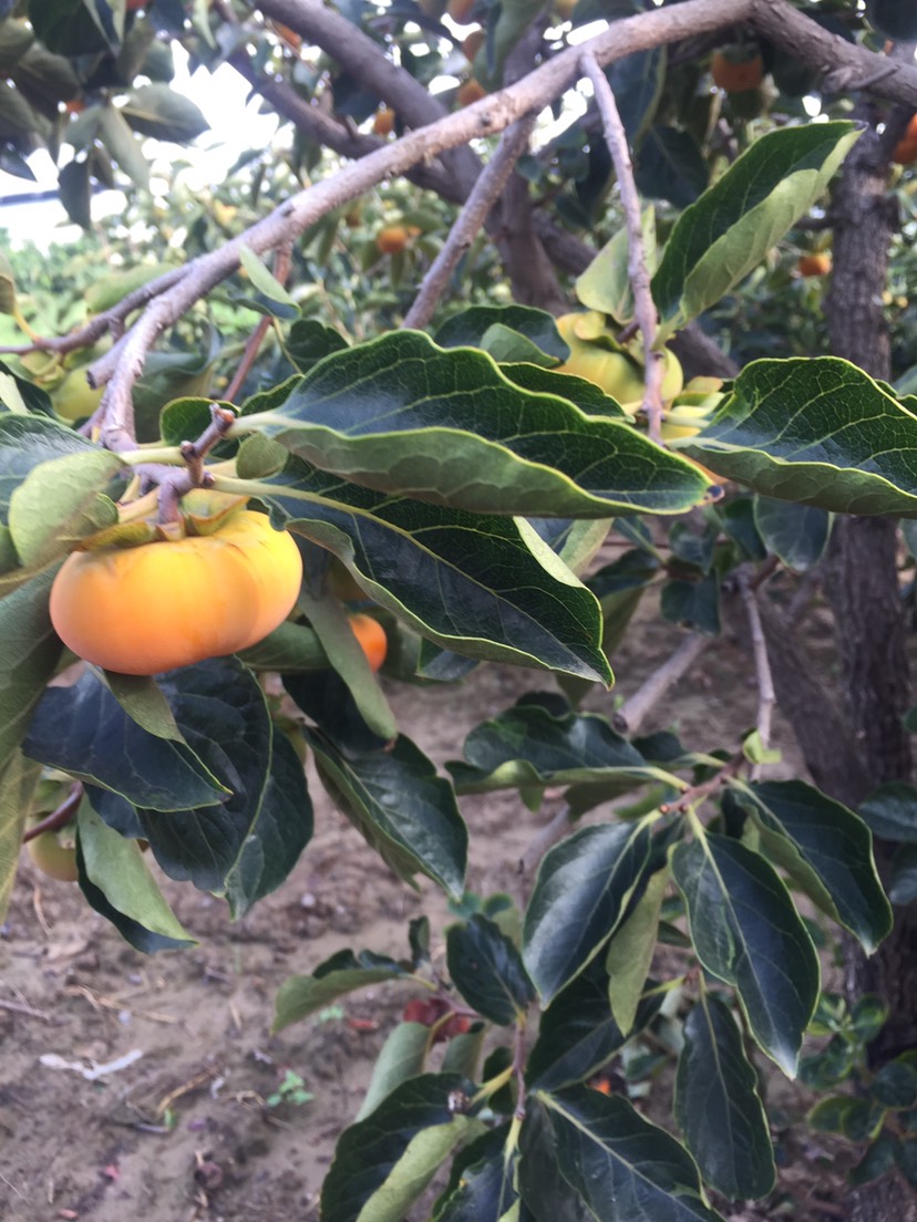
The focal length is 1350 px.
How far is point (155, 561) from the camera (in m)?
0.369
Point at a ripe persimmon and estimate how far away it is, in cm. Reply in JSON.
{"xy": [177, 596], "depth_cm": 37.0}
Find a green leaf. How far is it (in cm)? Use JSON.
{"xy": [467, 437], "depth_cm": 32.6}
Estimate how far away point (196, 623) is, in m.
0.374
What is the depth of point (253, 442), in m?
0.372
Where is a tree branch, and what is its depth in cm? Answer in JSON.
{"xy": [470, 220], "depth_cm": 58.0}
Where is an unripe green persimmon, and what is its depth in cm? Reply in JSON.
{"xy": [610, 362], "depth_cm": 55.5}
